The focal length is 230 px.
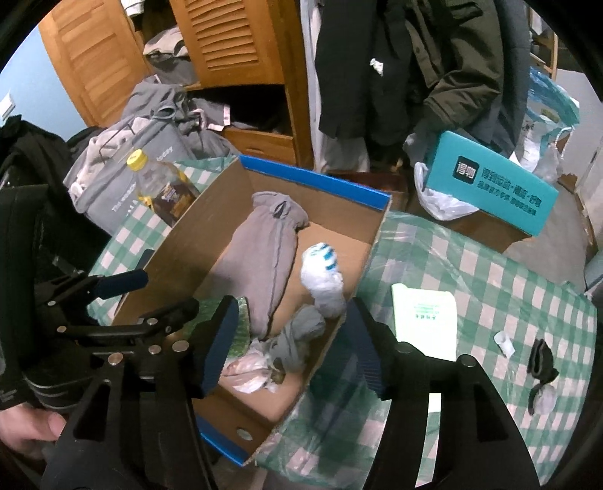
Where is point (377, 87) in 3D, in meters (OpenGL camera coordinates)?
(0.193, 0.353, -0.414)

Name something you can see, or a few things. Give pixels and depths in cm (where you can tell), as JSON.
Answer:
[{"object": "open cardboard box", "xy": [210, 395]}, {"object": "white paper", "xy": [423, 320], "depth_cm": 26.1}, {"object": "teal box", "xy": [490, 189]}, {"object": "rolled grey cloth", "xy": [259, 256], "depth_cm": 31.2}]

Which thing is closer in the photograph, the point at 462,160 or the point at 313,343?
the point at 313,343

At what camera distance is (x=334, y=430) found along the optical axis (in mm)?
204

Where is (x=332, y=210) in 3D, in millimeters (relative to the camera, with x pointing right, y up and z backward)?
(56, 45, -312)

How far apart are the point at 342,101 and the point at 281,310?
0.455 metres

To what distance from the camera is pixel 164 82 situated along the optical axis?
792 millimetres

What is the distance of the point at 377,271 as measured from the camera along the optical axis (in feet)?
1.012

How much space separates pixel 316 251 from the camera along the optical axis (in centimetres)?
28.5

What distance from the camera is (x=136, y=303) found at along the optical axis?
0.804 ft

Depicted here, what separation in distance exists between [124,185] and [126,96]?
0.709 m

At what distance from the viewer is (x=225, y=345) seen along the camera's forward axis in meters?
0.092

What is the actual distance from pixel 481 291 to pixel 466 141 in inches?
11.34

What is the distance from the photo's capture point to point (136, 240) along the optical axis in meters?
0.430

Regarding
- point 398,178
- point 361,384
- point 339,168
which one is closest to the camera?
point 361,384

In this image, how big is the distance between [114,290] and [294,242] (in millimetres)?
240

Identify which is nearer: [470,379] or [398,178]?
[470,379]

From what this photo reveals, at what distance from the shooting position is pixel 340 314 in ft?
0.886
